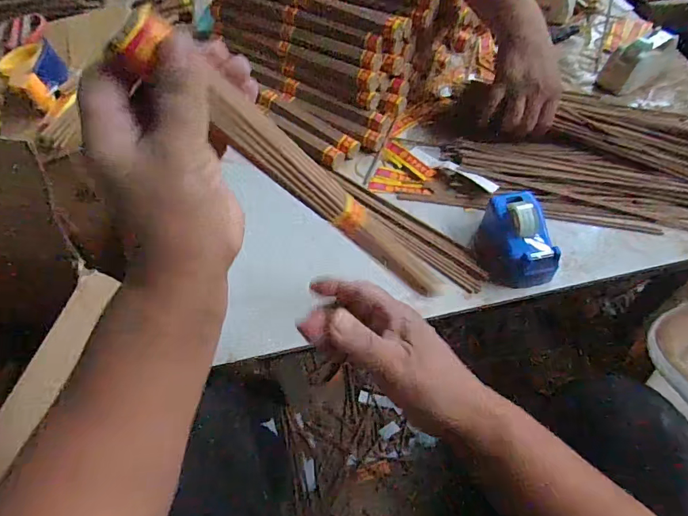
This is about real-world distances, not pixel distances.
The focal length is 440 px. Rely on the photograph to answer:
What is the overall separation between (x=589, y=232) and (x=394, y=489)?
542 millimetres

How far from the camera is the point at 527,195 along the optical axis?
0.494 meters

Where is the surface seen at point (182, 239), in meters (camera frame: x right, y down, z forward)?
(-0.072, -0.009, 0.198)

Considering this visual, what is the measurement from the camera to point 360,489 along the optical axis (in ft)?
2.558

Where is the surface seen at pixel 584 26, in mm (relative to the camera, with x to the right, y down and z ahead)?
(426, -410, 757)

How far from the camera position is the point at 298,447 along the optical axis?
807 mm

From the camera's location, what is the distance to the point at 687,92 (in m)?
0.662

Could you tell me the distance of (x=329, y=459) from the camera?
80.3cm

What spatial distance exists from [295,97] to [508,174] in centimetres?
32.2

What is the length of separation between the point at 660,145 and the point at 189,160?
2.011 feet

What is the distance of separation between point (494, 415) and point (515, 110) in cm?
42.6

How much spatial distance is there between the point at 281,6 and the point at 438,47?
258mm

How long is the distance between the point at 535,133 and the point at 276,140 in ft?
1.471

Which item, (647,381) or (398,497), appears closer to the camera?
(647,381)

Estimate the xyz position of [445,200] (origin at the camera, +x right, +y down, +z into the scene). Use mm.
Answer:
(131, -74, 557)

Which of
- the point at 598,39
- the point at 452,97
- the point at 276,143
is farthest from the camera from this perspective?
the point at 598,39

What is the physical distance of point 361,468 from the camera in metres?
0.794

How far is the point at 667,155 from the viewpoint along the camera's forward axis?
55.6cm

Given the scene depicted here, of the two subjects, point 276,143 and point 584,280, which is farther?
point 584,280

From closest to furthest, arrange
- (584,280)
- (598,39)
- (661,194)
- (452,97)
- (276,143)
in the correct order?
1. (276,143)
2. (584,280)
3. (661,194)
4. (452,97)
5. (598,39)

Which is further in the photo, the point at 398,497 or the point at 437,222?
the point at 398,497

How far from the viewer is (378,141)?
1.993 ft

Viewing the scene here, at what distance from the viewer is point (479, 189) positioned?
55.0 centimetres
